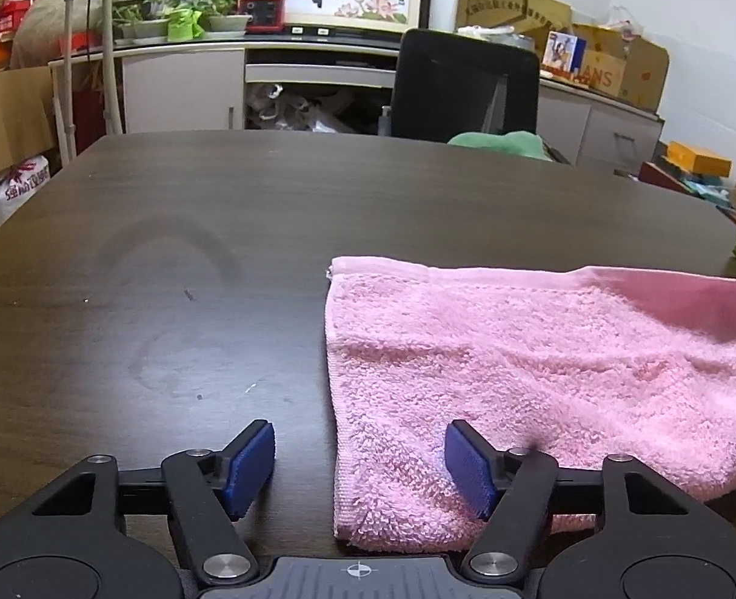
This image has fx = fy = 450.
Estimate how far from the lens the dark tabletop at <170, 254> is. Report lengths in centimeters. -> About 25.7 cm
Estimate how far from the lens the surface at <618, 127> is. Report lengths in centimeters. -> About 149.3 cm
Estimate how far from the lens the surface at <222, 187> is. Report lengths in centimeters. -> About 34.7 cm
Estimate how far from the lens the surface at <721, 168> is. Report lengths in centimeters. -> About 111.4 cm
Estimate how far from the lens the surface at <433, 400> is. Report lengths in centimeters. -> About 17.4 cm
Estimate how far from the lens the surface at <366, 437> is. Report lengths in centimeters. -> About 15.5 cm
